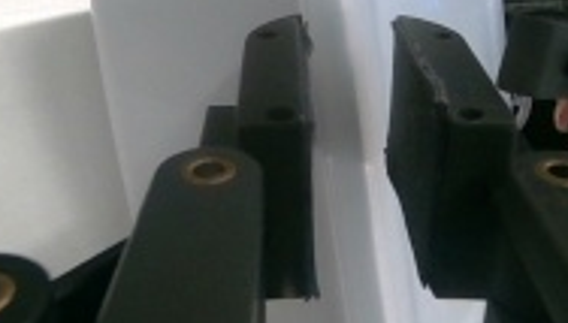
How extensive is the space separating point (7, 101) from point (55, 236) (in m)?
0.077

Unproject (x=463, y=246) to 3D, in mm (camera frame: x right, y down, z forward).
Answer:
(24, 11, 87)

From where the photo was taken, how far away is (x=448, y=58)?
3.90 inches

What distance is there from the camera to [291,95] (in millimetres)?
89

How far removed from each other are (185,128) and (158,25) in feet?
0.100

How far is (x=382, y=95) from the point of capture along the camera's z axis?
0.153 metres

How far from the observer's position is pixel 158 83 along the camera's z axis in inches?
7.52

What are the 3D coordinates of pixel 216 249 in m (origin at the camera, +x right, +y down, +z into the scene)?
(-0.006, 0.008, 0.064)

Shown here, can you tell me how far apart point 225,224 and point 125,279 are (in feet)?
0.037

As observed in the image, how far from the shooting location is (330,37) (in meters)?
0.143

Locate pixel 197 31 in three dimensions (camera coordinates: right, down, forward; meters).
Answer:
(-0.024, -0.036, 0.180)

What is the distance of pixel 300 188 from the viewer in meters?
0.085

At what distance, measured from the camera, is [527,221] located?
69 mm

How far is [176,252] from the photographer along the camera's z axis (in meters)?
0.063

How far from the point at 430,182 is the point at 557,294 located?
1.06 inches

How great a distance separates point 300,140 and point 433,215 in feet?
0.066

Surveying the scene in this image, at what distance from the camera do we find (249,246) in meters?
0.064
